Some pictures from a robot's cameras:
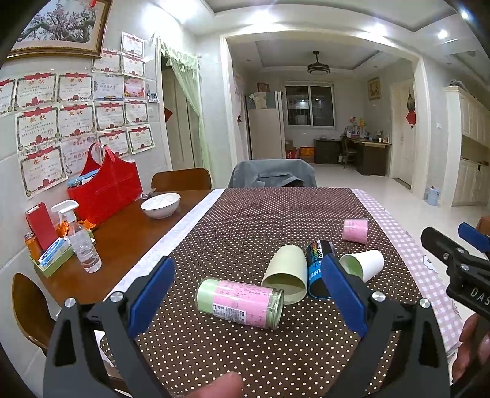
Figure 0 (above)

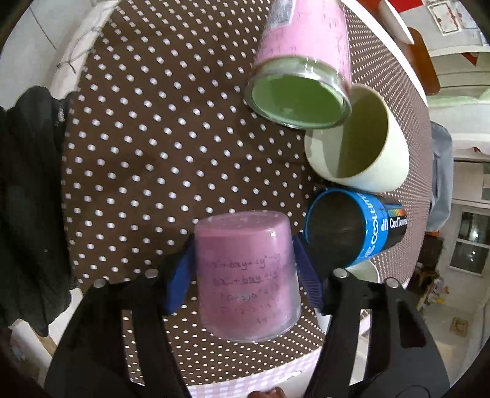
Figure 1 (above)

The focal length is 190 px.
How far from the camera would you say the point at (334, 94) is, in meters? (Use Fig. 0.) Approx. 3.98 m
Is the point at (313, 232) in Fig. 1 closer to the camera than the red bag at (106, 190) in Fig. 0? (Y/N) Y
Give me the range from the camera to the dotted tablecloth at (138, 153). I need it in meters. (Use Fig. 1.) Approx. 0.09 m
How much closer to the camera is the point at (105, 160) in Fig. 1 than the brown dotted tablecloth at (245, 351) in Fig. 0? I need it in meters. 0.14 m
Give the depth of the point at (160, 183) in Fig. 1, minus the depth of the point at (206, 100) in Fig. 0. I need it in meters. -2.09 m
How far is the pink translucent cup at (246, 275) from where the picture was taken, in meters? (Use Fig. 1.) Approx. 0.08 m
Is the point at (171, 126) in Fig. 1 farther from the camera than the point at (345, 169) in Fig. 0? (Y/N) N
